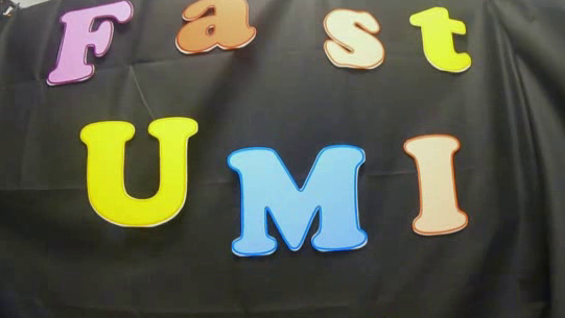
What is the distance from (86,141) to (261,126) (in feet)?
1.612

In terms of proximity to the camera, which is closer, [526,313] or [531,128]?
[526,313]

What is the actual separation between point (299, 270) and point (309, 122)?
0.433m

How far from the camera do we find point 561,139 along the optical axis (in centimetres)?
74.9

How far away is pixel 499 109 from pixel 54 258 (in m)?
1.459

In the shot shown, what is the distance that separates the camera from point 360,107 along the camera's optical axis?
900 millimetres

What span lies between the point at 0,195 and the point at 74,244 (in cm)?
31.6

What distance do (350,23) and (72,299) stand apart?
125.3 centimetres

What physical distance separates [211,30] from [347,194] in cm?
65.8

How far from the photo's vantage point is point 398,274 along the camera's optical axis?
80.3cm

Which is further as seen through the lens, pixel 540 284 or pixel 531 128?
pixel 531 128

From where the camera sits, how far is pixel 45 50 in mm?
863

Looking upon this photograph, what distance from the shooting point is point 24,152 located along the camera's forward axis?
79.6 cm

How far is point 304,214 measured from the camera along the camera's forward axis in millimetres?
824

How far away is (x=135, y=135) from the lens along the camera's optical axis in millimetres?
833

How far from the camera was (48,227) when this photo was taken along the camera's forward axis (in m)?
0.775

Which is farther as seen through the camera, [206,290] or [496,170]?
[496,170]

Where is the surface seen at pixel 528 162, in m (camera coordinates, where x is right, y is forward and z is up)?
(0.765, 0.841, 0.010)

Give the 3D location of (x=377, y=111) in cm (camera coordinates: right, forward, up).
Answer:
(26.3, 90.3, 15.5)

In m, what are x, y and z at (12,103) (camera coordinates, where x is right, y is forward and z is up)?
(-0.860, 0.800, 0.228)

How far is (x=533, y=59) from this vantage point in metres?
0.869
